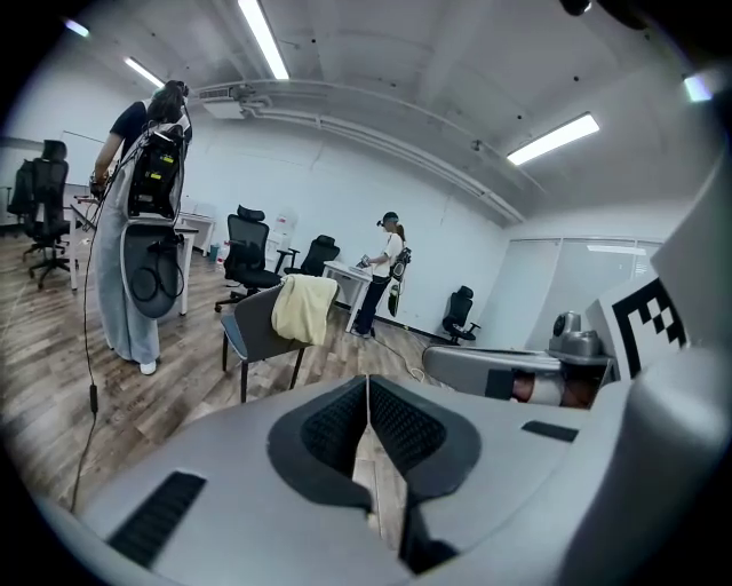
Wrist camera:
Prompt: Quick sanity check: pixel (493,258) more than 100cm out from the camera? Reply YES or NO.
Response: YES

